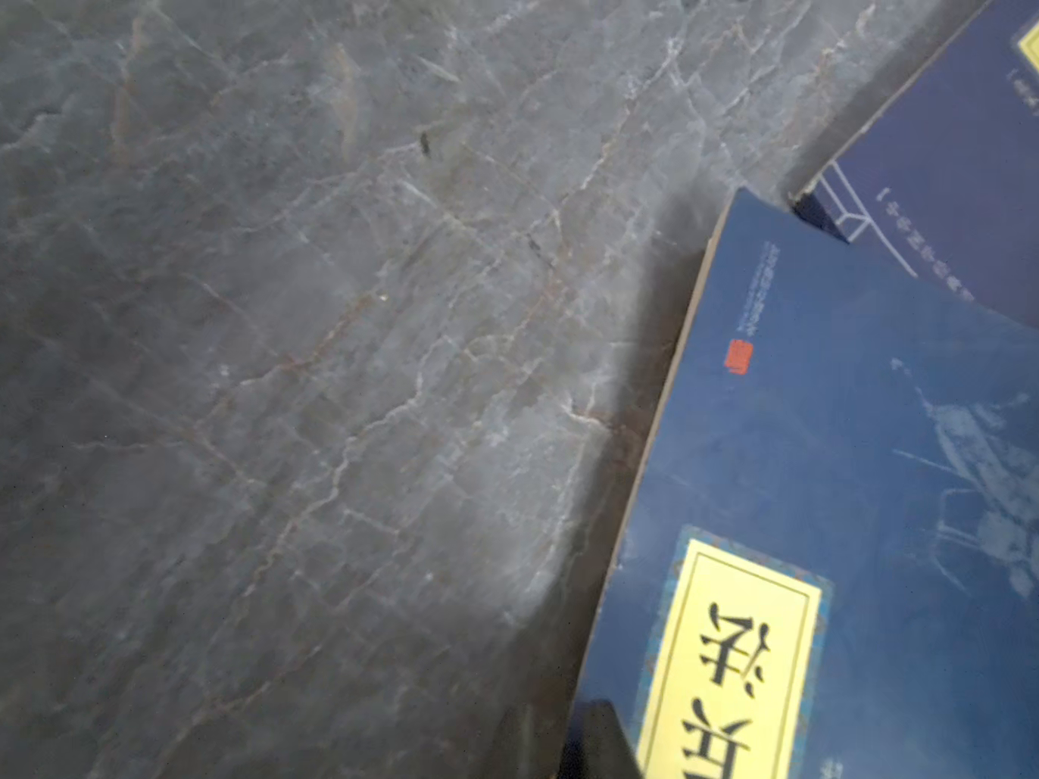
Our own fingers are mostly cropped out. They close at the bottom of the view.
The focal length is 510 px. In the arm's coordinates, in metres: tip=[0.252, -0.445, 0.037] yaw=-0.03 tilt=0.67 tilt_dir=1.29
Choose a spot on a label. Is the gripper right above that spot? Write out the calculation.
Label: at (725, 697)
Spot straight below the gripper: (546, 739)
Gap right in the picture ≈ 0.035 m
Gap up in the picture ≈ 0.005 m
Picture right, in the arm's axes = (cos(yaw), sin(yaw)) = (cos(-0.03), sin(-0.03)) = (1.000, -0.030)
Picture up, in the arm's axes = (-sin(yaw), cos(yaw)) = (0.030, 1.000)
Move = gap right × picture right + gap up × picture up = 0.035 × (1.000, -0.030) + 0.005 × (0.030, 1.000) = (0.035, 0.004) m
Target = tip + move = (0.252, -0.445) + (0.035, 0.004) = (0.287, -0.441) m
Distance to move = √(0.035² + 0.004²) = 0.035 m
Lined up (within 0.02 m)? 0.035 ≥ 0.02, so no
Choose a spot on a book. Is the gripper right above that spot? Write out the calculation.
Book: at (912, 612)
Spot straight below the gripper: (546, 739)
Gap right in the picture ≈ 0.079 m
Gap up in the picture ≈ 0.019 m
Picture right, in the arm's axes = (cos(yaw), sin(yaw)) = (cos(-0.03), sin(-0.03)) = (1.000, -0.030)
Picture up, in the arm's axes = (-sin(yaw), cos(yaw)) = (0.030, 1.000)
Move = gap right × picture right + gap up × picture up = 0.079 × (1.000, -0.030) + 0.019 × (0.030, 1.000) = (0.080, 0.017) m
Target = tip + move = (0.252, -0.445) + (0.080, 0.017) = (0.332, -0.428) m
Distance to move = √(0.080² + 0.017²) = 0.082 m
Lined up (within 0.02 m)? 0.082 ≥ 0.02, so no
